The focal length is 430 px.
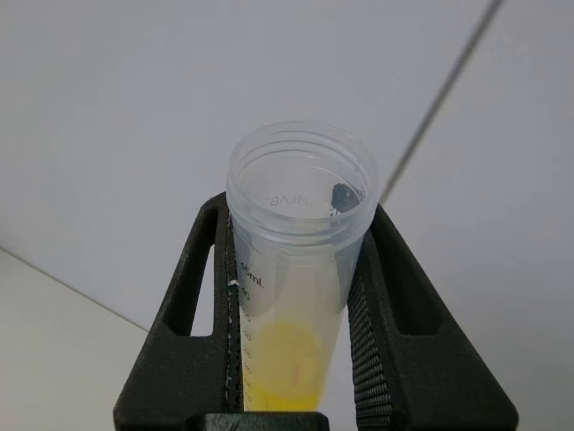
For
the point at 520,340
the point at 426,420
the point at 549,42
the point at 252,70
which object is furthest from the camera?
the point at 520,340

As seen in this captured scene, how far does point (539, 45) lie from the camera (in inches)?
9.30

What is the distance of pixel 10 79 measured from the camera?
347mm

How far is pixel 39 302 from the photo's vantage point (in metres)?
0.431

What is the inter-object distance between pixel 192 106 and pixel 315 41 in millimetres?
101

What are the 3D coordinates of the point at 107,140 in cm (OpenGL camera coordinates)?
(-15.0, 6.2, -34.8)

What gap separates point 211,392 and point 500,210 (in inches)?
10.27

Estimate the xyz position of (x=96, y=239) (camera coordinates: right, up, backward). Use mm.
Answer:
(-187, -24, -409)

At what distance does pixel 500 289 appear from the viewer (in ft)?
1.007

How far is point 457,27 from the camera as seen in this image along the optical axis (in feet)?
0.795

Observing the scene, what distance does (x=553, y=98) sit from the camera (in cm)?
24.6

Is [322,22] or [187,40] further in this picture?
[187,40]

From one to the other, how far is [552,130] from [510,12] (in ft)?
0.228

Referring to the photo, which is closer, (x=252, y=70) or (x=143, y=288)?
(x=252, y=70)

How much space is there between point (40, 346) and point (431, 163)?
38.2cm

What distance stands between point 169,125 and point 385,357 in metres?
0.284

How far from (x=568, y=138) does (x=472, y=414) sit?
23.7 cm

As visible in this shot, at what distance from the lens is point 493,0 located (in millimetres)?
232

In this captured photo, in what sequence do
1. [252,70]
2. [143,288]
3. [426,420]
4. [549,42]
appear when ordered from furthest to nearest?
[143,288], [252,70], [549,42], [426,420]

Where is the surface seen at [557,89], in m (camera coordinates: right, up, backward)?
(0.145, 0.068, -0.243)

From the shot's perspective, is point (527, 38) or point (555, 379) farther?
point (555, 379)

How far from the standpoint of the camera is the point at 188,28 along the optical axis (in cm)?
28.5

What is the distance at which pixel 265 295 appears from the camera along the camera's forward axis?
0.107 metres
